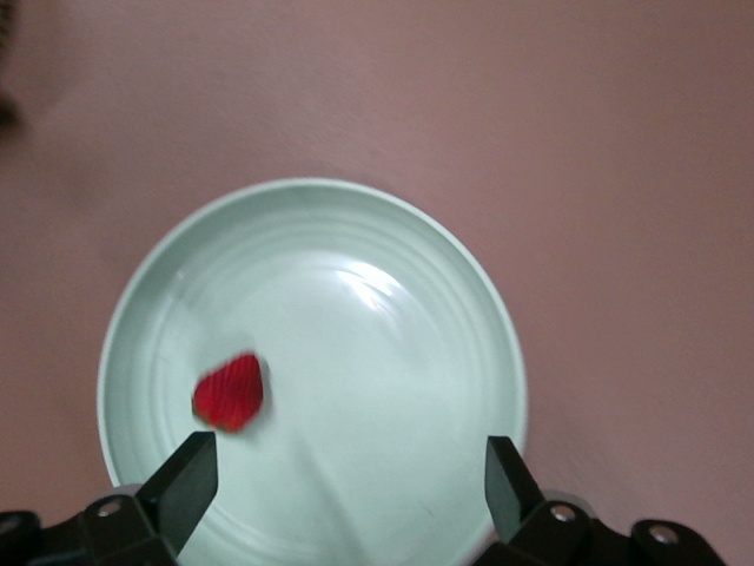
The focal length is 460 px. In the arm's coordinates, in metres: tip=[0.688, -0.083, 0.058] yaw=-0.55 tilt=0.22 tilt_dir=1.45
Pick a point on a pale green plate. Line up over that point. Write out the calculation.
Pale green plate: at (471, 307)
Where the gripper would land: (370, 429)
Error right in the image ≈ 0.049 m
Error up in the image ≈ 0.057 m
Image right, in the arm's axes = (cos(yaw), sin(yaw)) = (cos(-0.55), sin(-0.55)) = (0.853, -0.523)
Image up, in the arm's axes = (-sin(yaw), cos(yaw)) = (0.523, 0.853)
Move = error right × image right + error up × image up = 0.049 × (0.853, -0.523) + 0.057 × (0.523, 0.853) = (0.072, 0.023) m
New position = tip + move = (0.688, -0.083) + (0.072, 0.023) = (0.760, -0.060) m
Distance to move = √(0.072² + 0.023²) = 0.076 m
Lined up before the move (within 0.02 m)? 0.076 ≥ 0.02, so no
